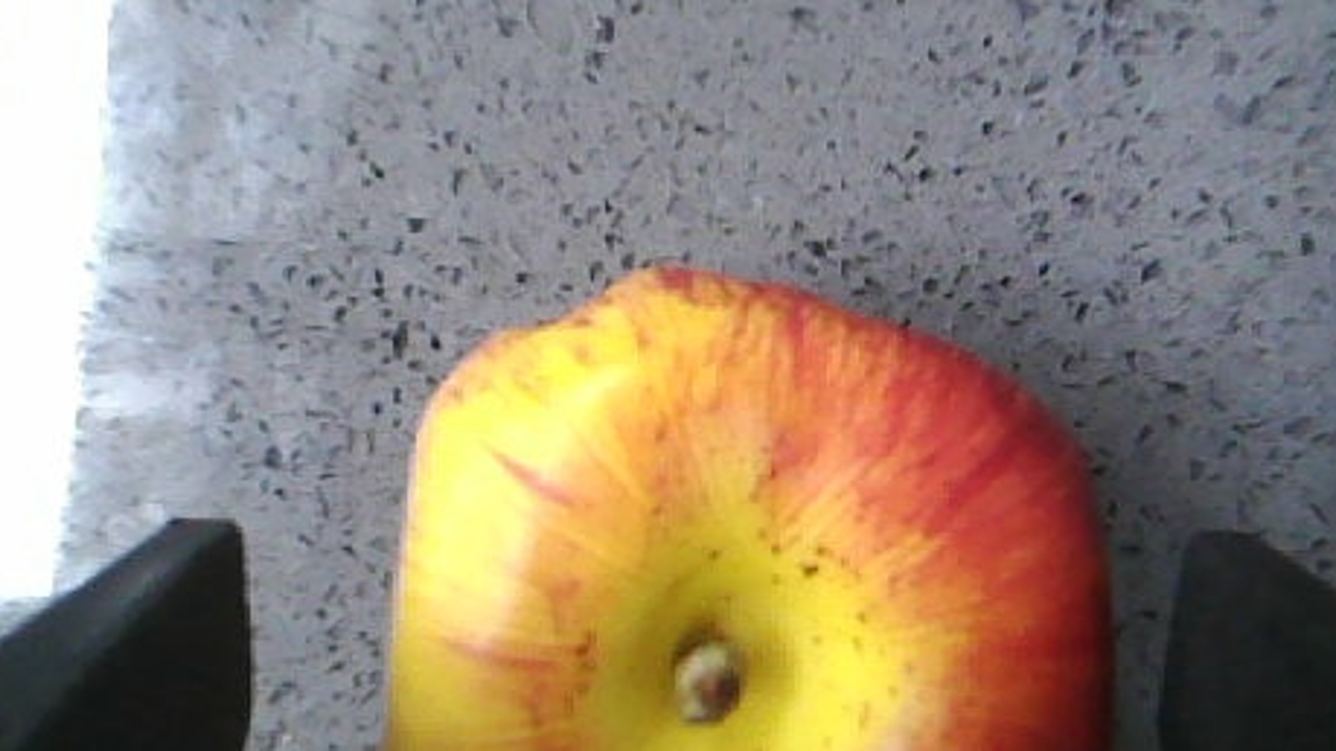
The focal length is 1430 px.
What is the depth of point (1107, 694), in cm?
12.3
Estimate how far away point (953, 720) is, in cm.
11.6
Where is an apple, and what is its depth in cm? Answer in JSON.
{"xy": [755, 636], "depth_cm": 12.0}
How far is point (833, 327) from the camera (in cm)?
12.5
